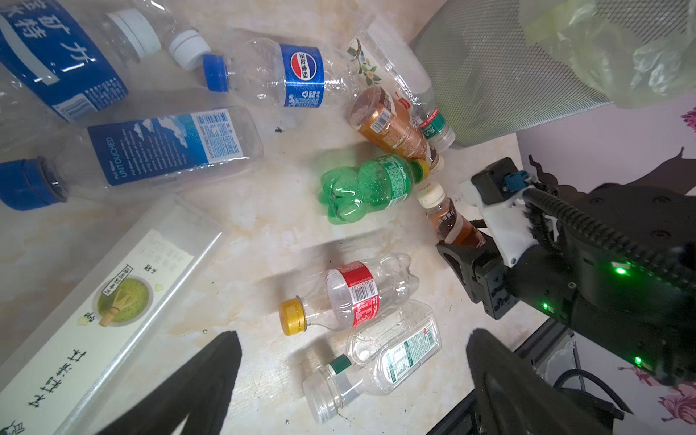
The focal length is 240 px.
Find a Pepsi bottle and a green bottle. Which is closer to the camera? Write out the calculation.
Pepsi bottle: pixel (276, 74), depth ≈ 24.3 cm
Green bottle: pixel (359, 191), depth ≈ 27.2 cm
Depths: 24.3 < 27.2
Closer to the camera: Pepsi bottle
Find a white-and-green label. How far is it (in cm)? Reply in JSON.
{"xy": [402, 357], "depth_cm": 26.5}
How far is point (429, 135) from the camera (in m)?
0.37
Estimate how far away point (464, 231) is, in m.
0.32
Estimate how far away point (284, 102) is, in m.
0.26
